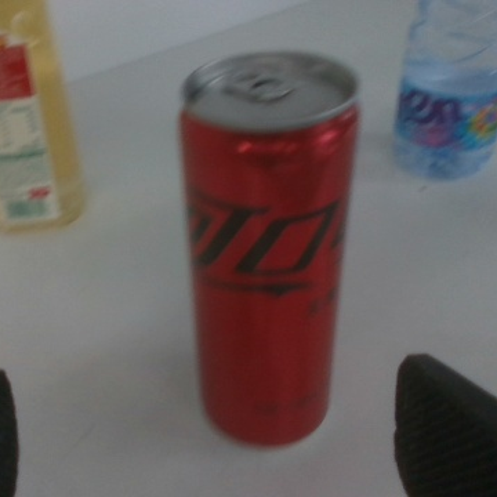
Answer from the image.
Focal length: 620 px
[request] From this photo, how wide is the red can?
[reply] I'd estimate 5.1cm.
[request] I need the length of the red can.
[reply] It's about 15.1cm long.
